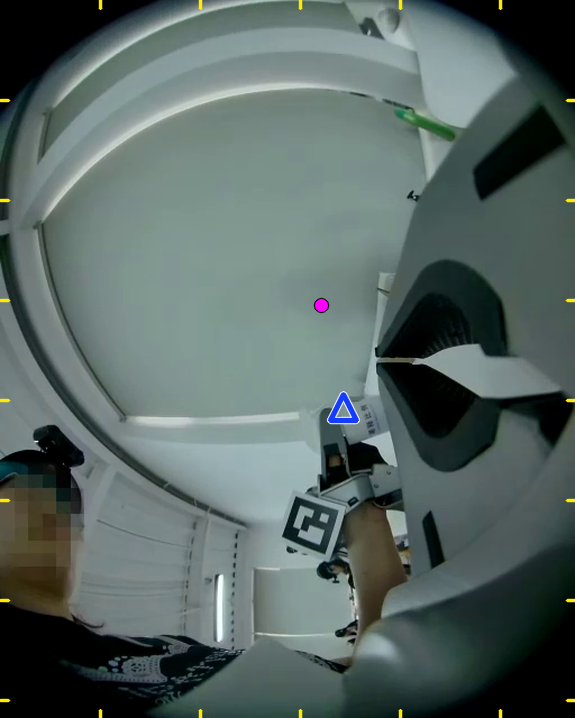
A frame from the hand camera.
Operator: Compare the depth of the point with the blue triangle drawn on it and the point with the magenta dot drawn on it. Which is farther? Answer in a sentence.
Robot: Ranking the point with the blue triangle drawn on it and the point with the magenta dot drawn on it by depth, the farther comes out as the point with the magenta dot drawn on it.
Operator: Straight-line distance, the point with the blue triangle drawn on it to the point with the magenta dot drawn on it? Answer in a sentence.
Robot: The 3D distance between the point with the blue triangle drawn on it and the point with the magenta dot drawn on it comes to 507 millimetres.
